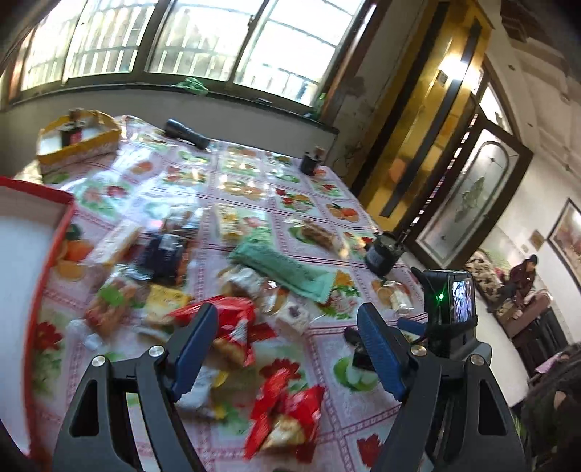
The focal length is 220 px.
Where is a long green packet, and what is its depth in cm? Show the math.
Position in the image: (311, 282)
Opposite edges: (234, 249), (330, 288)
Size in pixels = √((330 − 234)² + (288 − 249)²) = 104 px
Real size ≈ 13.6 cm
Distance = focal length × real size ÷ size in pixels = 220 × 13.6 ÷ 104 = 28.8 cm
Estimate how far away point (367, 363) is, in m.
0.191
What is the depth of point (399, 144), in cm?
117.2
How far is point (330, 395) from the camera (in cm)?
18.9
